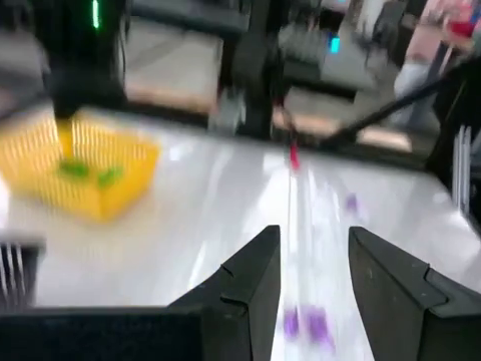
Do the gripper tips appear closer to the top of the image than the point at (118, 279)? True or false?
true

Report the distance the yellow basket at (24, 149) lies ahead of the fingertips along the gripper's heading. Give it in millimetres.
268

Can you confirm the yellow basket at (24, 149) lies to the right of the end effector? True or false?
false

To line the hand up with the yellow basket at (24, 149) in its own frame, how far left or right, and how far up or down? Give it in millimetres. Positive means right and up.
[-317, -36]

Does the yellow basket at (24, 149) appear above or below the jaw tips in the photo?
above

